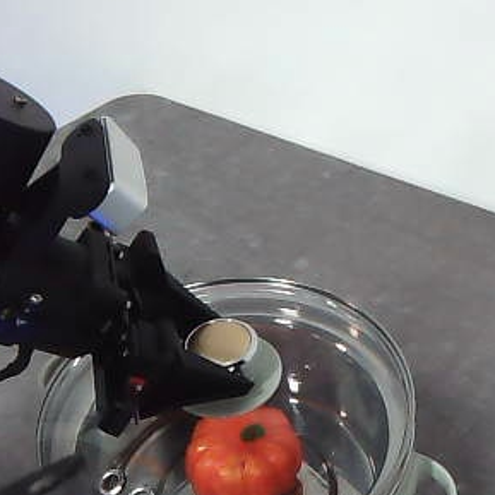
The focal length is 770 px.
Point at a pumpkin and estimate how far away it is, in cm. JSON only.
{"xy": [244, 456], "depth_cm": 52.8}
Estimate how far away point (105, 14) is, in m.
1.059
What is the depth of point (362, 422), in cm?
56.6
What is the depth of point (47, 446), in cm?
49.2
